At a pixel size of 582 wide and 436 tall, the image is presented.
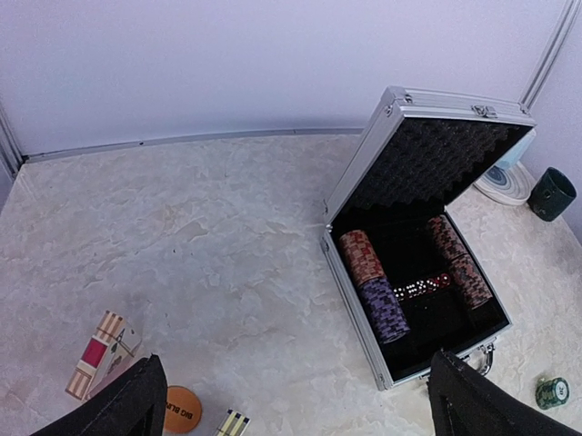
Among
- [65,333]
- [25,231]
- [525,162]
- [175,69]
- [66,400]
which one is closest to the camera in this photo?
[66,400]

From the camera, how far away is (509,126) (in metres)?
0.288

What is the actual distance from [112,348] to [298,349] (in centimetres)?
19.2

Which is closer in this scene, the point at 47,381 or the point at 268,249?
the point at 47,381

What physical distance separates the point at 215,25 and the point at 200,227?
11.85 inches

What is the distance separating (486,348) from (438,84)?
1.717 ft

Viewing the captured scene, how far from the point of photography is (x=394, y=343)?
12.85 inches

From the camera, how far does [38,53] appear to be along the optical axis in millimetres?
343

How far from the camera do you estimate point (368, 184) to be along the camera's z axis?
34.8cm

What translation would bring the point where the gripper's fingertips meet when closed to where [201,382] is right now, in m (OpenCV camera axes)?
(-0.094, 0.117, 0.196)

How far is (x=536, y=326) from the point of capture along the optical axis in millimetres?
376

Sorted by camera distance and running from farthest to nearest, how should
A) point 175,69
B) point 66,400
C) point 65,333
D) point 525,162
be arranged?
point 525,162 > point 175,69 > point 65,333 > point 66,400

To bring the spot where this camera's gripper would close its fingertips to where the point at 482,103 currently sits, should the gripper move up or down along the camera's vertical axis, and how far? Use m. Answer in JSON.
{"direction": "up", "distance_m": 0.160}

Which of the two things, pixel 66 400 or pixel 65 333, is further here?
pixel 65 333

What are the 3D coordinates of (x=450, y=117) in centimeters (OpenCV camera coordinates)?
(13.2, -8.4, 23.7)

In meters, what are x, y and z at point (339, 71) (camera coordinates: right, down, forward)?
(0.085, -0.263, 0.528)

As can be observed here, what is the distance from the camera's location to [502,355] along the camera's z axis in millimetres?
344

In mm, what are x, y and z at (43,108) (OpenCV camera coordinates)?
(-431, -191, 417)

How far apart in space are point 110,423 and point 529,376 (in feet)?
1.606

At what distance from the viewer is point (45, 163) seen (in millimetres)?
446

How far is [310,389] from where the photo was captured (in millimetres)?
302

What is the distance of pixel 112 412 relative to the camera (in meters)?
0.062

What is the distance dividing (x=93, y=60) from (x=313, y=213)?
421 millimetres

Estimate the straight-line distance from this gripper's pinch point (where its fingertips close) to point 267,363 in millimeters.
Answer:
244

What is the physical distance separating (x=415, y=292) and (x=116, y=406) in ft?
1.209

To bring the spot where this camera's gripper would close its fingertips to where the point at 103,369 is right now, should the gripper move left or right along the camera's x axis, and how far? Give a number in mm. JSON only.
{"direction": "left", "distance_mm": 171}

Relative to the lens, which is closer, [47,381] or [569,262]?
[47,381]
